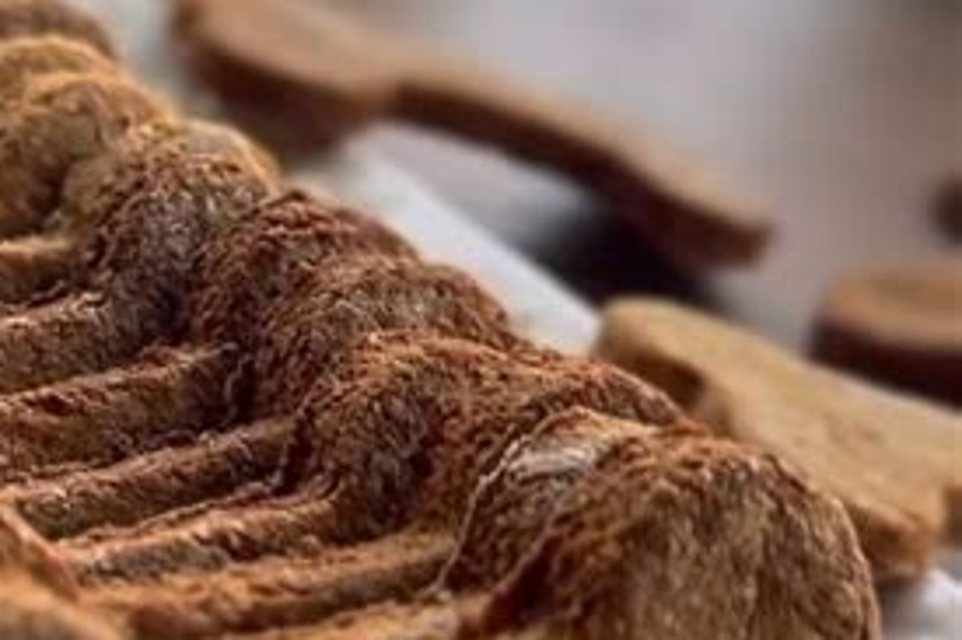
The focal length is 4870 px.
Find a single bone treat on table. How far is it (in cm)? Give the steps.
Position in the image: (449, 103)
Edges: (176, 5), (771, 236)
Size in the image = √((771 − 176)² + (236 − 5)²) = 638 px
Physical size ≈ 6.8 cm
Depth = focal length × physical size ÷ size in the image = 4870 × 6.8 ÷ 638 = 51.9 cm
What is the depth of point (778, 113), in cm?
57.7
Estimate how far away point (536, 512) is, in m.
0.373
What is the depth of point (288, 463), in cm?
38.6
